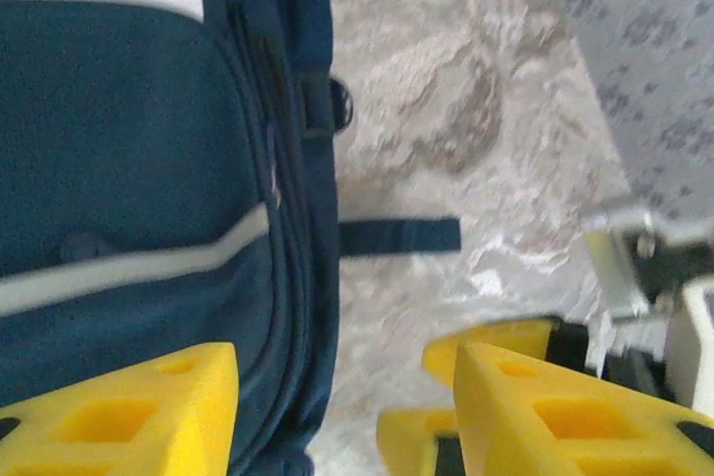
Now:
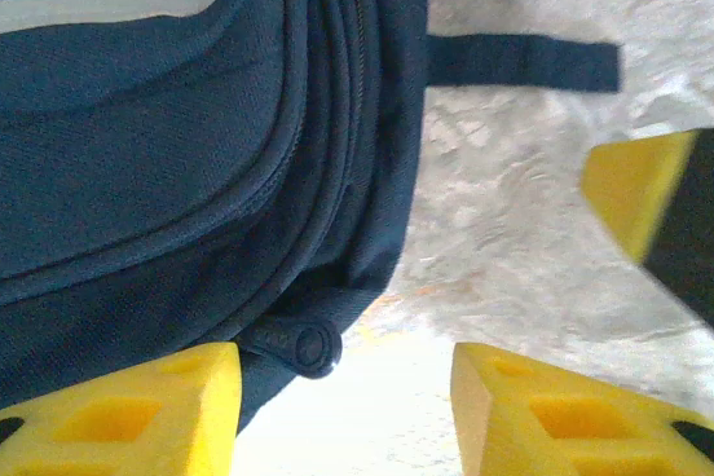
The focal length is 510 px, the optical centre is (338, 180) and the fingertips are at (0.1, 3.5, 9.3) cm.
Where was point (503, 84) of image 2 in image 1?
[383, 252]
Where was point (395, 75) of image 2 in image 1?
[320, 277]
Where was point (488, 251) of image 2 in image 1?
[376, 377]
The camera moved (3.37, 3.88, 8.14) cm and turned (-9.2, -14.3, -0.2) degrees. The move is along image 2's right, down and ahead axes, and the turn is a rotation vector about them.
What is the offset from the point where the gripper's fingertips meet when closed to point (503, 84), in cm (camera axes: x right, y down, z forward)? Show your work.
Same point in image 1: (383, 252)
Lens distortion: small
Without the rotation = (383, 252) rotated by (9.2, 14.3, 0.2) degrees = (516, 171)
Shift in y = 171 − 84 = 87 px
Pixels from centre = 171 − 180 = -9 px
Depth = (focal length × move down − pixels from centre × move ahead) ÷ shift = (510 × 3.88 − (-9) × 8.14) ÷ 87 = (1978.8 − (-73.26)) ÷ 87 = 2052.06 ÷ 87 = 23.6 cm
Right of the camera = (x − centre x) × depth ÷ focal length = (503 − 338) × 23.6 ÷ 510 = 7.6 cm
Down from the camera = (y − centre y) × depth ÷ focal length = (84 − 180) × 23.6 ÷ 510 = -4.4 cm
From the fingertips = (right, down, depth) − fingertips = (7.6, -4.4, 23.6) − (0.1, 3.5, 9.3) = (7.5, -7.9, 14.3) cm
Between the fingers? no
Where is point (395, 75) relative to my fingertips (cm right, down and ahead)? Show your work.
Same point in image 1: (320, 277)
Lens distortion: small
Without the rotation = (320, 277) rotated by (9.2, 14.3, 0.2) degrees = (448, 195)
Shift in y = 195 − 75 = 120 px
Pixels from centre = 195 − 180 = 15 px
Depth = (focal length × move down − pixels from centre × move ahead) ÷ shift = (510 × 3.88 − 15 × 8.14) ÷ 120 = (1978.8 − 122.1) ÷ 120 = 1856.7 ÷ 120 = 15.5 cm
Right of the camera = (x − centre x) × depth ÷ focal length = (395 − 338) × 15.5 ÷ 510 = 1.7 cm
Down from the camera = (y − centre y) × depth ÷ focal length = (75 − 180) × 15.5 ÷ 510 = -3.2 cm
From the fingertips = (right, down, depth) − fingertips = (1.7, -3.2, 15.5) − (0.1, 3.5, 9.3) = (1.6, -6.7, 6.2) cm
Between the fingers? no
